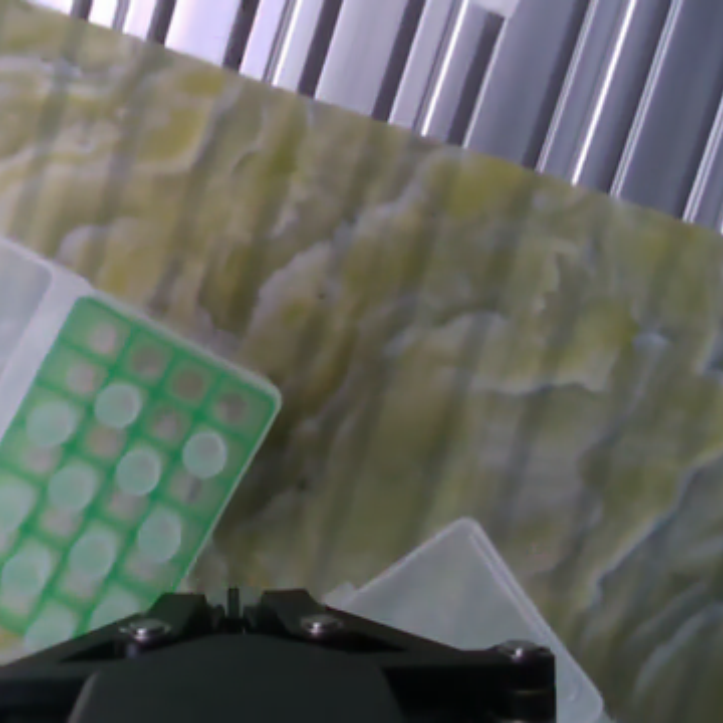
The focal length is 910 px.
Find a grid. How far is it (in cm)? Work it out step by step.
Pixel: (139, 424)
Edges: (24, 636), (183, 343)
Size in the image = √((183 − 24)² + (636 − 343)²) = 333 px
True size ≈ 12.1 cm
Distance = focal length × true size / size in the image = 910 × 12.1 / 333 = 33.1 cm
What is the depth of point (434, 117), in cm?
45.9
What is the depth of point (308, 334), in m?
0.46
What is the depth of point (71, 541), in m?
0.33
